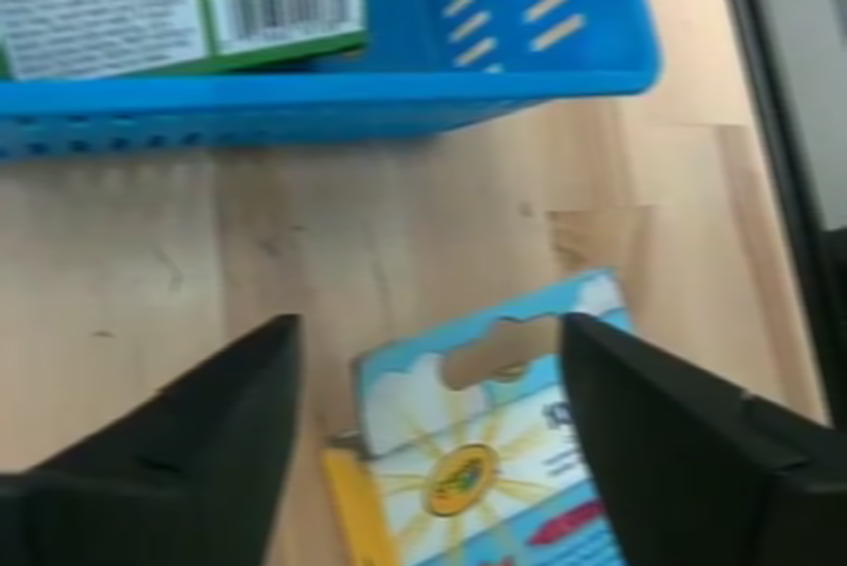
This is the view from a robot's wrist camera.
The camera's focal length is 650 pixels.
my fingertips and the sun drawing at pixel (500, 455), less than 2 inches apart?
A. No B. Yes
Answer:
B
